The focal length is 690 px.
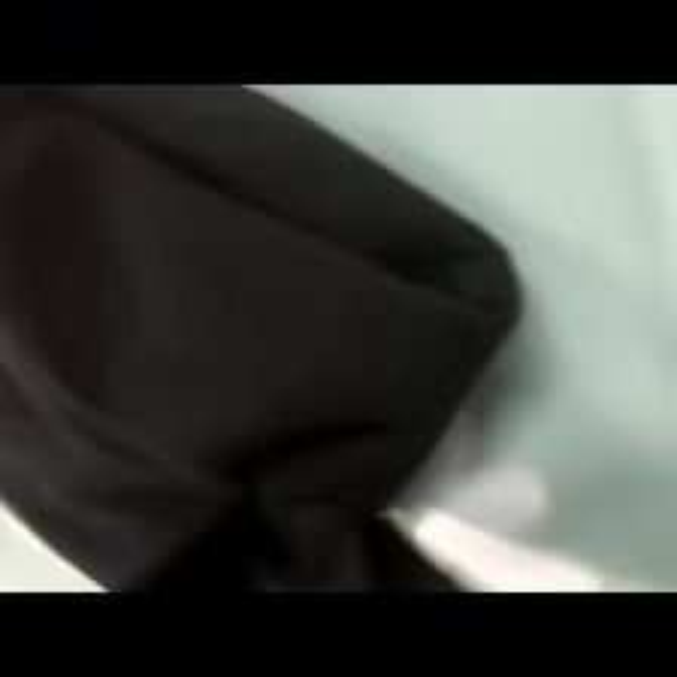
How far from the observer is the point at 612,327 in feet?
0.374

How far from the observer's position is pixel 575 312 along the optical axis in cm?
11.7

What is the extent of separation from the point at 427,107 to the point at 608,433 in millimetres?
66

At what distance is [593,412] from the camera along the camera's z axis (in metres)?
0.124

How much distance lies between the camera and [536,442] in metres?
0.138

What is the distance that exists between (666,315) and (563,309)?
0.016 metres

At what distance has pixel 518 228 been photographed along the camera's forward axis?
0.386ft

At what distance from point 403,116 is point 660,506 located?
0.083m

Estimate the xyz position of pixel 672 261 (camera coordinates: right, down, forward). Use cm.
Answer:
(5.6, -1.7, 10.2)

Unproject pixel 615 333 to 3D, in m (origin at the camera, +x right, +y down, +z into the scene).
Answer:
(0.053, -0.007, 0.114)

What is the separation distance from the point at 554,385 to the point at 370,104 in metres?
0.061

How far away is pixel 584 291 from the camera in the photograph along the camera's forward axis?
114 millimetres

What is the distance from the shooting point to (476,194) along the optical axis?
4.67 inches

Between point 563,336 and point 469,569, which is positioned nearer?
point 563,336

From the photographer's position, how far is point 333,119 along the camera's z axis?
0.426 feet

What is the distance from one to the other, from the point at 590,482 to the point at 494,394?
0.024m

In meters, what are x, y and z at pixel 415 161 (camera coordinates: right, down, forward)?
(0.022, -0.038, 0.123)

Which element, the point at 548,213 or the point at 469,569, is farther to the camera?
the point at 469,569

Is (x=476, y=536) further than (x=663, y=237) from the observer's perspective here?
Yes

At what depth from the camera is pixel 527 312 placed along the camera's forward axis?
121 millimetres
